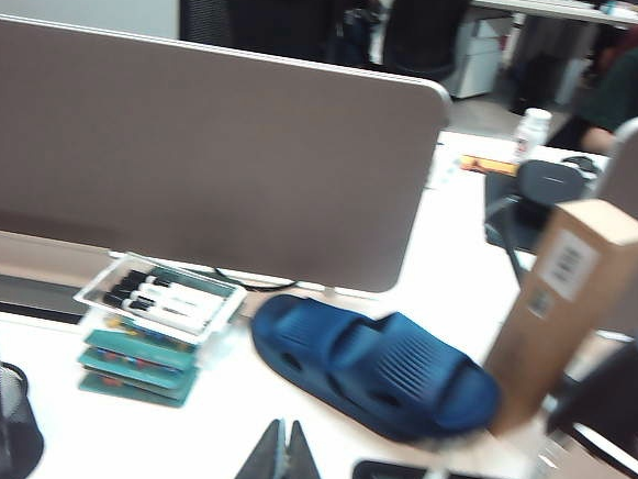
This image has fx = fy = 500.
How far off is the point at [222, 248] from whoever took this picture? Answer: 29.2 inches
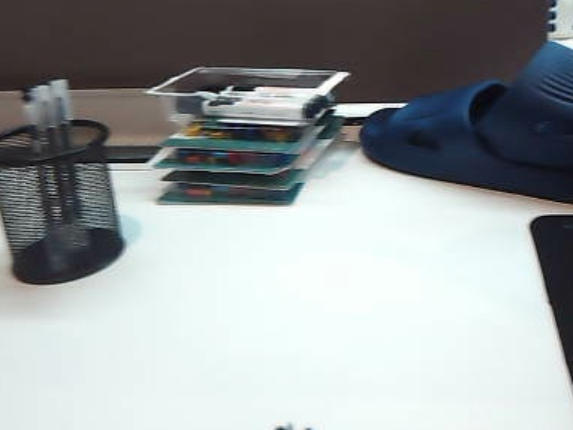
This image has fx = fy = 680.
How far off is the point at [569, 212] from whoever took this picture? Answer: 21.4 inches
